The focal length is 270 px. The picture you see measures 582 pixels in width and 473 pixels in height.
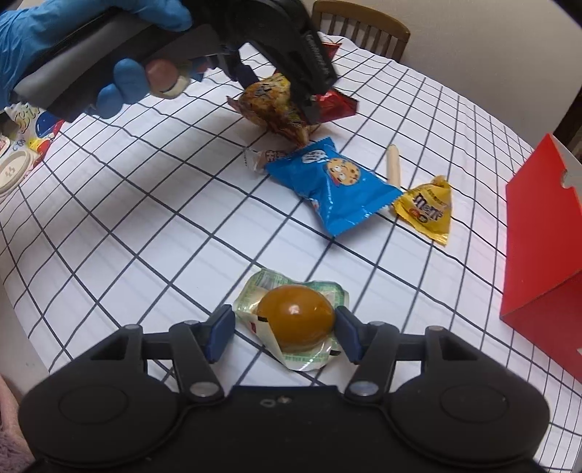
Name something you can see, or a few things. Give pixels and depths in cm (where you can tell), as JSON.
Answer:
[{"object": "small white wrapper", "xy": [260, 158], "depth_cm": 22.0}, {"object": "red box", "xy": [535, 247]}, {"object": "pale sausage stick", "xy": [393, 163], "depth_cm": 24.5}, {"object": "blue cookie packet", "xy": [335, 185], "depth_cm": 18.9}, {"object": "yellow candy pouch", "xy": [427, 206], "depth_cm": 19.9}]

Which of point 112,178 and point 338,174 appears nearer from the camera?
point 338,174

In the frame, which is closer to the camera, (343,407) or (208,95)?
(343,407)

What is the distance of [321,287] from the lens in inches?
5.95

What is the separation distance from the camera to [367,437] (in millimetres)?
41

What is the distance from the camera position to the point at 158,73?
11.5 cm

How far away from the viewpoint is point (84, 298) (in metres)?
0.161

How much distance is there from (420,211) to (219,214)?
16.5cm

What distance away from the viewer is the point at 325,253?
19.7 cm

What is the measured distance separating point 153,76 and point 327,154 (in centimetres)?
14.0

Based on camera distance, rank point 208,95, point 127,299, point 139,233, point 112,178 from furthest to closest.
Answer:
point 208,95, point 112,178, point 139,233, point 127,299

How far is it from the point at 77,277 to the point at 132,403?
0.591 ft

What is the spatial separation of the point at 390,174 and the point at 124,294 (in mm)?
249

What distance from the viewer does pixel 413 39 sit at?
0.766 metres

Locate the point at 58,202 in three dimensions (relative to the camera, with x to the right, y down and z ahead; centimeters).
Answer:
(-23.2, -4.6, 20.1)

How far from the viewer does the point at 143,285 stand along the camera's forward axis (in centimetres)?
17.2

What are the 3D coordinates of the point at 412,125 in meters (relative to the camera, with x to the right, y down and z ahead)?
(0.166, -0.161, 0.301)

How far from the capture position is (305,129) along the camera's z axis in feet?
0.719
